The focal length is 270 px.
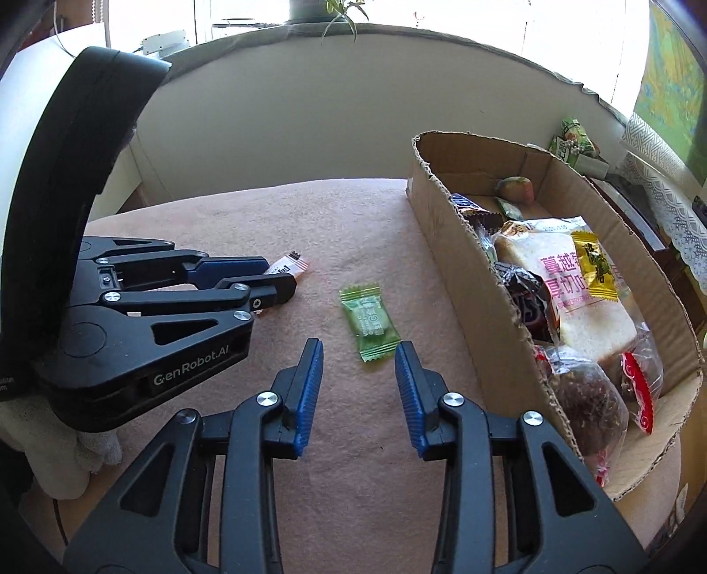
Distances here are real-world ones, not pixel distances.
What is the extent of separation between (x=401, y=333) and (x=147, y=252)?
0.522 feet

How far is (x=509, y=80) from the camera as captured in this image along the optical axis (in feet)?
1.50

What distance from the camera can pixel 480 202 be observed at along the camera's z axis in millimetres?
226

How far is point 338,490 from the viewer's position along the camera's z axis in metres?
0.10

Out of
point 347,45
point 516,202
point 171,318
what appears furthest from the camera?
point 347,45

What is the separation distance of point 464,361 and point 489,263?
2.61 inches

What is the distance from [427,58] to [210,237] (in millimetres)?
575

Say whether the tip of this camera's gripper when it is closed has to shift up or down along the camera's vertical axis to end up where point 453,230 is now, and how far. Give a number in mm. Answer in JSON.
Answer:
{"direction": "up", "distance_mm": 61}

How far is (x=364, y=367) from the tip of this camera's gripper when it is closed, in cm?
1.4

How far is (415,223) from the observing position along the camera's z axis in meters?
0.21

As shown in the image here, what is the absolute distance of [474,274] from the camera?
11.1cm

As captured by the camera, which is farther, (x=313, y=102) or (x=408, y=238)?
(x=313, y=102)

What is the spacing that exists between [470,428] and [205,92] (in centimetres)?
69.5

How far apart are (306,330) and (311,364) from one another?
0.06m

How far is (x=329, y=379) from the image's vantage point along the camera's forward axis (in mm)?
134

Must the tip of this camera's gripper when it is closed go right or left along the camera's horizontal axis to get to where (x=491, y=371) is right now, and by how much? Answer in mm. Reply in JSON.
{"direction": "right", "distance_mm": 60}

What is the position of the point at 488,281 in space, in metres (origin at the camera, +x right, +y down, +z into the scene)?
(0.053, 0.001, 0.099)

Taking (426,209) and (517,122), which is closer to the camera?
(426,209)

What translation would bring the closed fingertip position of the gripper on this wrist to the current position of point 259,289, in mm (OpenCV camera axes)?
(-52, -31, 10)

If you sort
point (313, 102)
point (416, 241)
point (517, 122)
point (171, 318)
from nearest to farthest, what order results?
point (171, 318)
point (416, 241)
point (313, 102)
point (517, 122)

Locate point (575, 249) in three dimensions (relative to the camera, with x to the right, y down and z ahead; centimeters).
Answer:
(14.1, -1.9, 13.2)

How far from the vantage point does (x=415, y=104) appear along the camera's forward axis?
1.715 feet

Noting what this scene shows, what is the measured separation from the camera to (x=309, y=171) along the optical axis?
63.6 cm

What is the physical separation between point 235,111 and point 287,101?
0.401 feet

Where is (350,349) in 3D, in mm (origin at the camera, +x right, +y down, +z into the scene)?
(-3, 39, 145)

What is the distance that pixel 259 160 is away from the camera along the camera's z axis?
23.24 inches

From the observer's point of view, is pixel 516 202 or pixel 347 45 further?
pixel 347 45
